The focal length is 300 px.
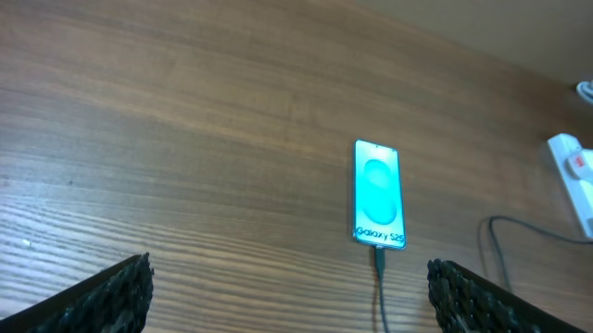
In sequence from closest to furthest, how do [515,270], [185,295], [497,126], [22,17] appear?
[185,295] → [22,17] → [515,270] → [497,126]

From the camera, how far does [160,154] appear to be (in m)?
0.33

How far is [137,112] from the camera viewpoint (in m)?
0.35

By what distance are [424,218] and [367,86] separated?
0.754ft

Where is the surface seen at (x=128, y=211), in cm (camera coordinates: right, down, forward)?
(-16.6, 4.3, 29.5)

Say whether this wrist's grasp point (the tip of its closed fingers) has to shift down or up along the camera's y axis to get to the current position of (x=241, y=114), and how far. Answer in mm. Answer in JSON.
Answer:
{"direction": "up", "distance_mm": 103}

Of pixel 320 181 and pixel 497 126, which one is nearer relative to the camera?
pixel 320 181

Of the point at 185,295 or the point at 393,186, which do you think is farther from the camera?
the point at 393,186

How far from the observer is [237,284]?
29.6cm

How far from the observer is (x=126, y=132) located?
13.01 inches

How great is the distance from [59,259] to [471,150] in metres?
0.57

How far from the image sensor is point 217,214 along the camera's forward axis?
322mm

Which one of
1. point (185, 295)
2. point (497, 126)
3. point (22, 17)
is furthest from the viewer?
point (497, 126)

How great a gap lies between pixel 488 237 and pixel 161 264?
0.43 metres

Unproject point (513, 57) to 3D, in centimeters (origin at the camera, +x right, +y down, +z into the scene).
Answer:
(50.4, -25.6, 69.0)

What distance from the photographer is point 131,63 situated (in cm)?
37.4

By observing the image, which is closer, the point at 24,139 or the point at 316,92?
the point at 24,139

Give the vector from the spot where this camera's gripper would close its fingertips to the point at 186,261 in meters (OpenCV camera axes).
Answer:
(-0.106, 0.058, 0.196)

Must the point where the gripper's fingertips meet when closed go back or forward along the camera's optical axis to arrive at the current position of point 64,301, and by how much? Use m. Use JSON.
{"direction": "back", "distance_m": 0.032}

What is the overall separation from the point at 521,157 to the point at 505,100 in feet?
0.47

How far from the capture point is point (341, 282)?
1.084ft

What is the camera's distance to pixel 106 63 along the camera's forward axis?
1.191 ft

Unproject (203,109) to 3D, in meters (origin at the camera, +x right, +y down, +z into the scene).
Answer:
(-0.117, -0.073, 0.376)

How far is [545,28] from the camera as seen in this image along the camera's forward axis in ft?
2.04

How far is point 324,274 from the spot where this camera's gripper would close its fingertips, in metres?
0.25

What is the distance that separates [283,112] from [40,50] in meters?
0.29

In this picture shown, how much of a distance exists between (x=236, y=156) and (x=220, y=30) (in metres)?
0.22
